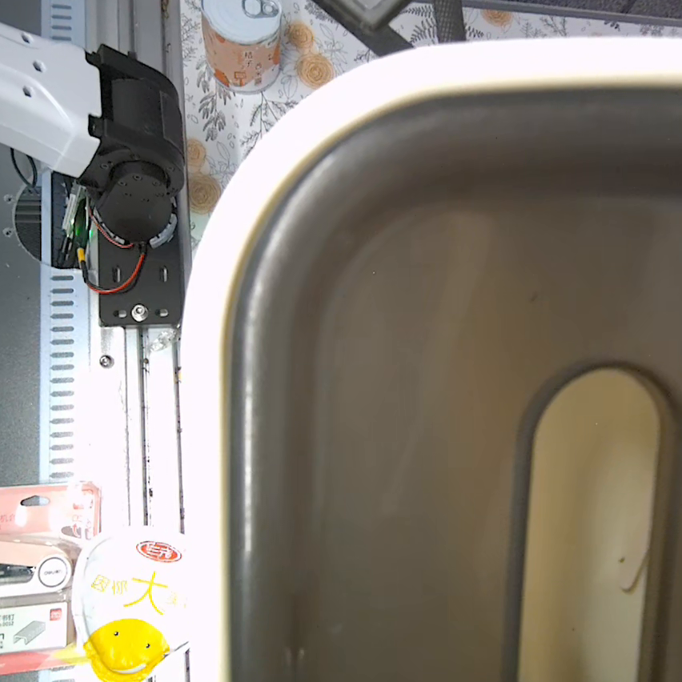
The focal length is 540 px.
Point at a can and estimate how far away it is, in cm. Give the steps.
Pixel: (242, 4)
Edge pixels: (202, 32), (281, 26)
Apparent span = √((281 − 202)² + (32 − 26)²) = 79 px
Actual span ≈ 7.3 cm
Distance from the camera = focal length × actual span / apparent span = 540 × 7.3 / 79 = 49.9 cm
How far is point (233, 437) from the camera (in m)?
0.071
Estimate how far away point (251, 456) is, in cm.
7.2
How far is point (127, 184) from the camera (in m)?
0.383
